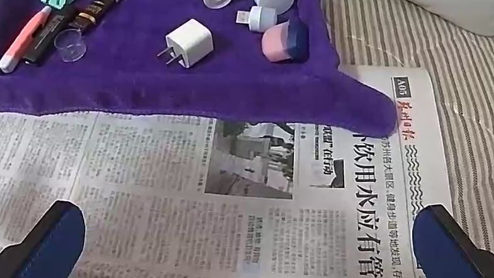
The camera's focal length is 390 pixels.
Side to side, the width of the white plug at <190, 43> is about 3.3 centimeters.
